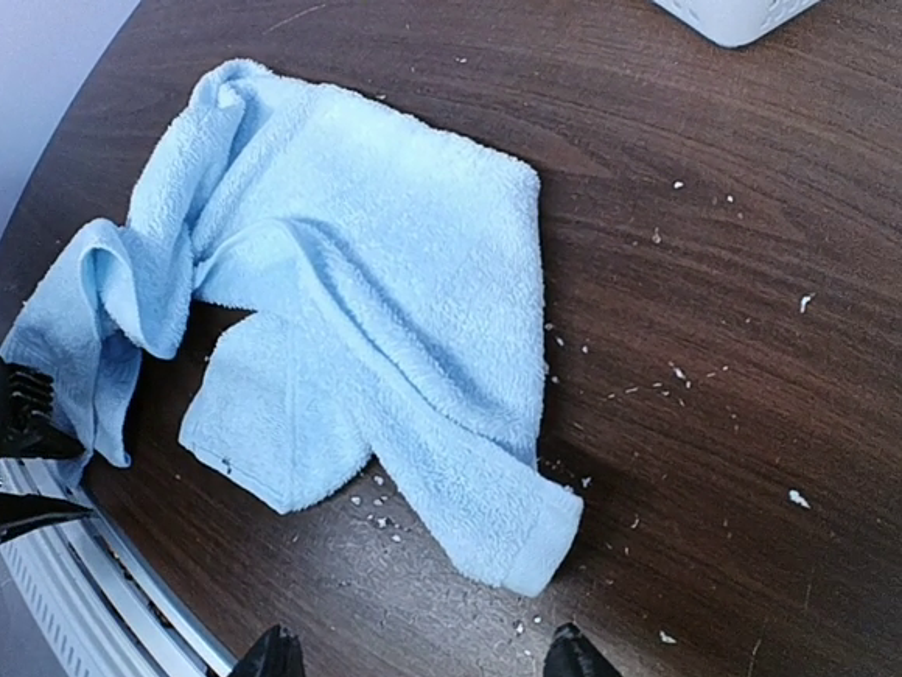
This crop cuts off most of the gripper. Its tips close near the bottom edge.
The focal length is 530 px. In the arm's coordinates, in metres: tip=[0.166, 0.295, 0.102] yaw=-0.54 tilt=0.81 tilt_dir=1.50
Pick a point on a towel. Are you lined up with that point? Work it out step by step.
Towel: pixel (299, 203)
Going straight down, the gripper lands at: (520, 598)
Gap right in the picture ~ -0.097 m
Gap up in the picture ~ 0.175 m
Picture right, in the arm's axes = (cos(yaw), sin(yaw)) = (cos(-0.54), sin(-0.54)) = (0.858, -0.514)
Picture up, in the arm's axes = (-sin(yaw), cos(yaw)) = (0.514, 0.858)
Move = gap right * picture right + gap up * picture up = -0.097 * (0.858, -0.514) + 0.175 * (0.514, 0.858) = (0.007, 0.200) m
New position = tip + move = (0.166, 0.295) + (0.007, 0.200) = (0.173, 0.495) m
Distance to move = sqrt(0.007**2 + 0.200**2) = 0.200 m
Lined up (within 0.02 m)? 0.200 >= 0.02, so no
